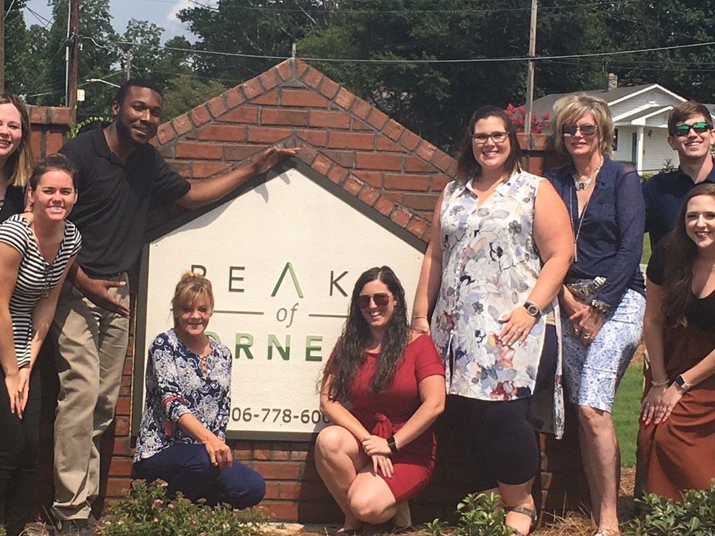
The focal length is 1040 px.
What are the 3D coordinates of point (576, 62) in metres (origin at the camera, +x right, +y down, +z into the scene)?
(10.39, -9.75, 49.70)

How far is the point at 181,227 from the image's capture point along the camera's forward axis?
16.0 feet

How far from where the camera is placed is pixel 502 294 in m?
4.29

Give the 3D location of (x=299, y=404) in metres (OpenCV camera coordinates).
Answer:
(-0.27, 0.65, 4.94)

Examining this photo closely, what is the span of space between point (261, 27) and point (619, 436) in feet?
202

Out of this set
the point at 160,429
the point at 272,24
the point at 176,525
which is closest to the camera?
the point at 176,525

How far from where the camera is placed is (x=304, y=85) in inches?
196

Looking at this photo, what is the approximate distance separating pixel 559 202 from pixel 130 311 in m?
2.00

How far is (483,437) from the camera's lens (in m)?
4.39

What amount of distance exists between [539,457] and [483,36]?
45.0 m

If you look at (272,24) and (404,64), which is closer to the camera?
(404,64)

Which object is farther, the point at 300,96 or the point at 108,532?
the point at 300,96

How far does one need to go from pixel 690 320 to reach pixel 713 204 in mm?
507

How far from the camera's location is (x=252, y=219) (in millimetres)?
4917

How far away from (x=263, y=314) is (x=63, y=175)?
132 cm

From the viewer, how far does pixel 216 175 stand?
16.2ft

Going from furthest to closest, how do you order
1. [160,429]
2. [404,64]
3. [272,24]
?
[272,24] → [404,64] → [160,429]

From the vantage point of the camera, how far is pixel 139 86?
4384 millimetres

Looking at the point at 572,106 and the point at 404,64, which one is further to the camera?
the point at 404,64

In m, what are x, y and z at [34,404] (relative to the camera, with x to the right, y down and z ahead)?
(-1.28, 0.54, 4.09)

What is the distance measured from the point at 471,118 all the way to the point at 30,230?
1.90m

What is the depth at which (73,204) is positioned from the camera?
4157 millimetres

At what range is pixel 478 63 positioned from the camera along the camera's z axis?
46.9 m
